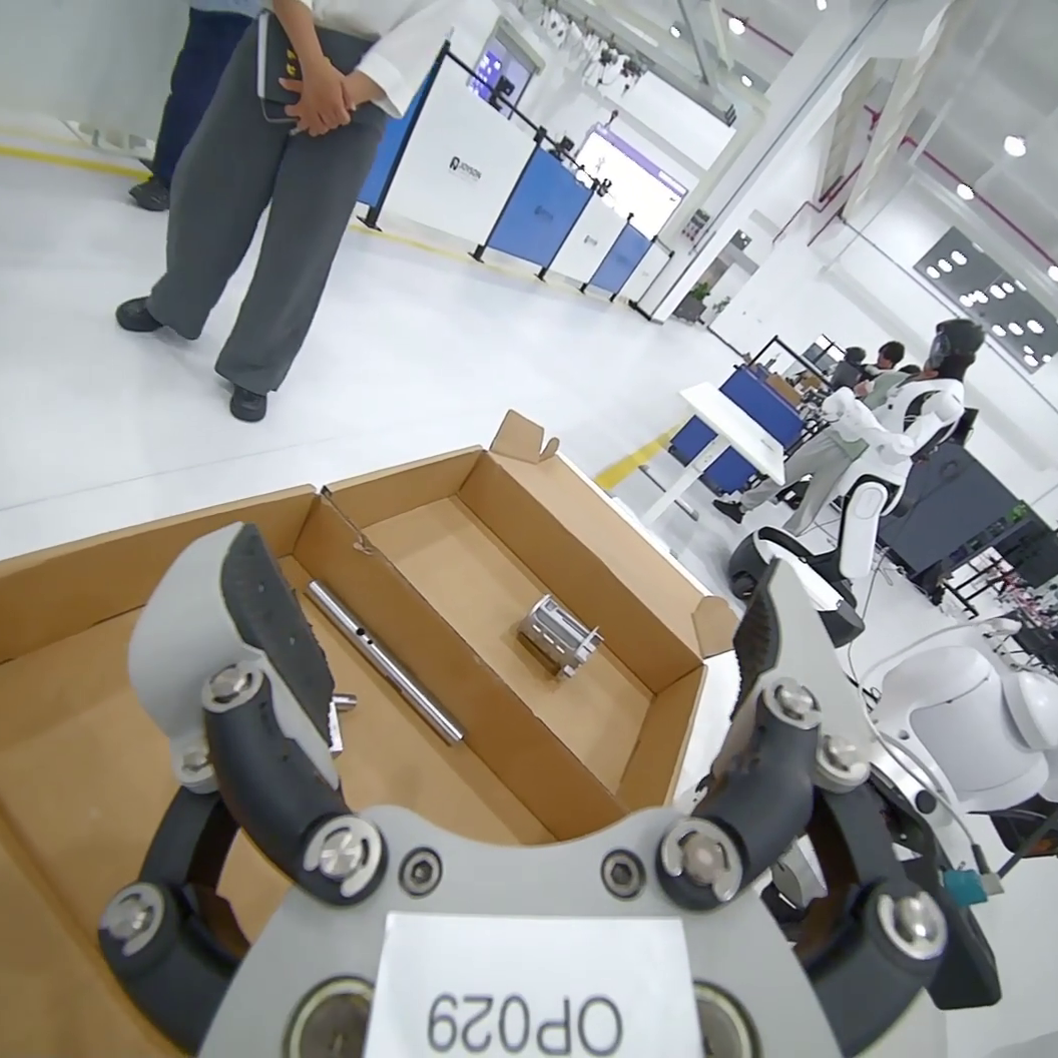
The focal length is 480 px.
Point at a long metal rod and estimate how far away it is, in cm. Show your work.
Location: (331, 607)
Endpoints: (308, 585), (461, 741)
Apparent span = √((461 - 308)² + (741 - 585)²) = 219 px
Physical span ≈ 15.1 cm
Depth = focal length × physical span / apparent span = 480 × 15.1 / 219 = 33.1 cm
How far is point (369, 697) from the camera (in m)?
0.316
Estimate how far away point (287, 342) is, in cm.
132.1
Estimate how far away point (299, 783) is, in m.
0.069
